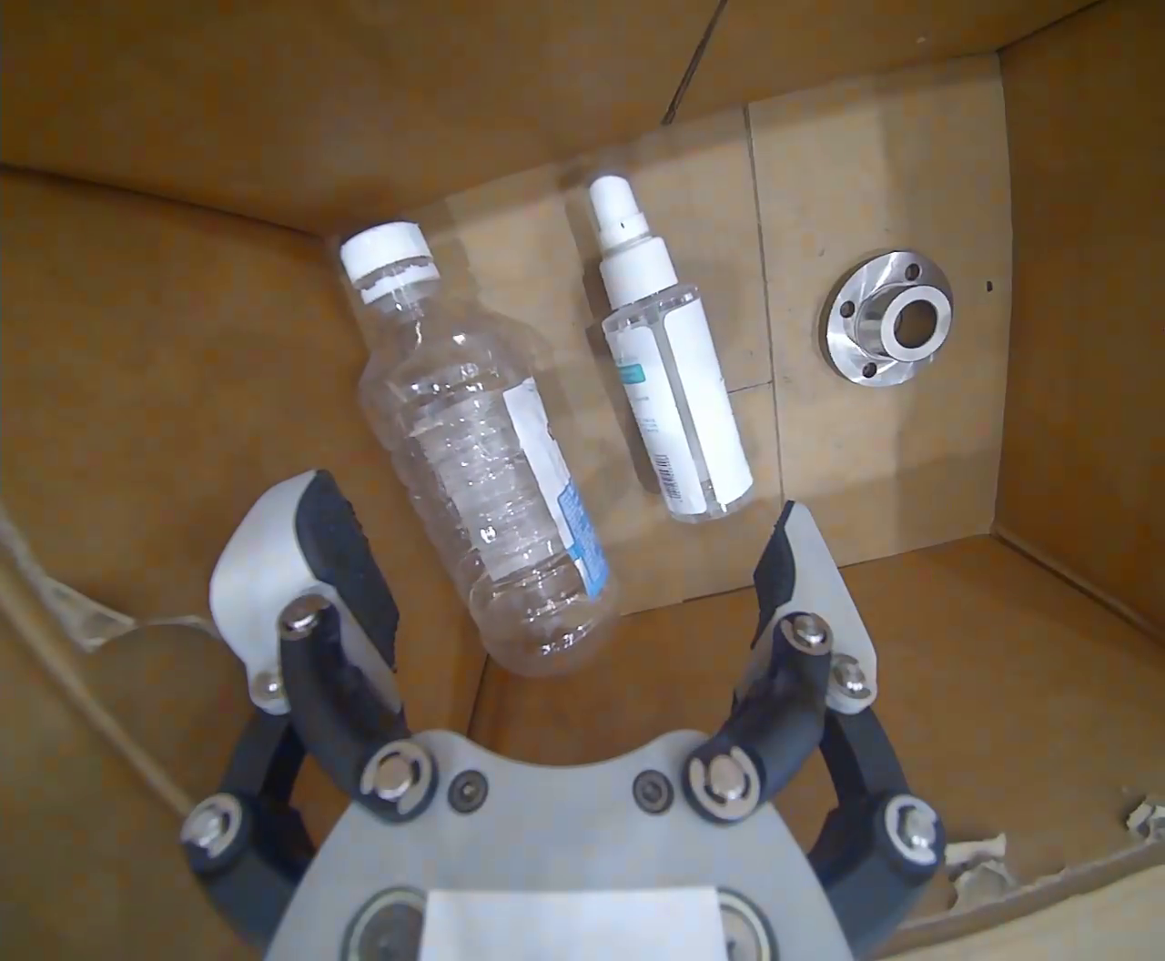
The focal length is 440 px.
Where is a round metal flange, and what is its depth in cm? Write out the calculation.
Pixel: (887, 318)
Opposite edges: (888, 253), (888, 385)
Span in the image = 385 - 253 = 132 px
Real span: about 5.6 cm
Depth = focal length * real span / span in the image = 440 * 5.6 / 132 = 18.7 cm
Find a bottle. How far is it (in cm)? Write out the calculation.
Pixel: (657, 328)
Opposite edges: (611, 175), (711, 519)
Span in the image = sqrt((711 - 611)^2 + (519 - 175)^2) = 358 px
Real span: about 14.6 cm
Depth = focal length * real span / span in the image = 440 * 14.6 / 358 = 17.9 cm
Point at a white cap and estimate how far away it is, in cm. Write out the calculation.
Pixel: (637, 268)
Opposite edges: (605, 175), (645, 295)
Span in the image = sqrt((645 - 605)^2 + (295 - 175)^2) = 126 px
Real span: about 5.0 cm
Depth = focal length * real span / span in the image = 440 * 5.0 / 126 = 17.5 cm
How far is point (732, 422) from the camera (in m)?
0.187
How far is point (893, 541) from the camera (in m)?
0.224
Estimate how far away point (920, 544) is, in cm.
22.3
